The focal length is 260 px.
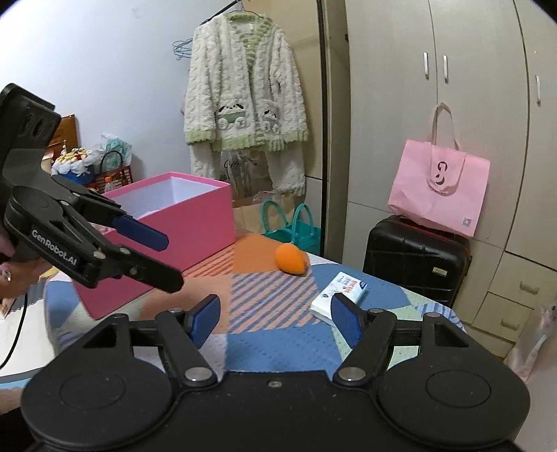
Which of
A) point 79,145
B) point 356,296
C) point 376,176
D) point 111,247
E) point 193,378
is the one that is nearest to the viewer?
point 193,378

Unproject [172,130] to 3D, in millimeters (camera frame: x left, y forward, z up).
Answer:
(614, 1385, 668)

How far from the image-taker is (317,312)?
0.927 ft

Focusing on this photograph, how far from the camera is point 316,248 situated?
1.13m

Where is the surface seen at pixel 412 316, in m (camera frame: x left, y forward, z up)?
(-0.173, 0.281, -0.094)

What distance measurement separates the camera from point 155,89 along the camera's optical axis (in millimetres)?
1209

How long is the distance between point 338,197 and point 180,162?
98.1 centimetres

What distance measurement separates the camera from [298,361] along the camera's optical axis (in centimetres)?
23.8

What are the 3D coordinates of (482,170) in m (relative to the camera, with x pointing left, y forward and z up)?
(-0.623, 0.568, 0.213)

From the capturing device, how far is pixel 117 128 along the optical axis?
1.17 m

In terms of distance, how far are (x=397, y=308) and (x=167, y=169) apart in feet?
4.97

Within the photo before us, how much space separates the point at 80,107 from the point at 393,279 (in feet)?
5.50

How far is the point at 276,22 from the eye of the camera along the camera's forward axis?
100.1 centimetres

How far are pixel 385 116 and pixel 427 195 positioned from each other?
339 millimetres

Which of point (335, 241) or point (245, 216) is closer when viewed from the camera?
point (245, 216)

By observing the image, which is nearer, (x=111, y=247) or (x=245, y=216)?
(x=111, y=247)

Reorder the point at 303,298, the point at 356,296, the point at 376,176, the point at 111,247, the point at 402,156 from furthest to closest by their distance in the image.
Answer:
1. the point at 376,176
2. the point at 402,156
3. the point at 303,298
4. the point at 356,296
5. the point at 111,247

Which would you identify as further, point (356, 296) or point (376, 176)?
point (376, 176)

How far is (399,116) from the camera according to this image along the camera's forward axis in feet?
2.53

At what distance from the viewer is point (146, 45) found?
3.398 feet

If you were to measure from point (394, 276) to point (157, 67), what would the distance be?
159.7cm

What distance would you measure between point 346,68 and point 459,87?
0.62 metres

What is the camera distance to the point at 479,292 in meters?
0.76
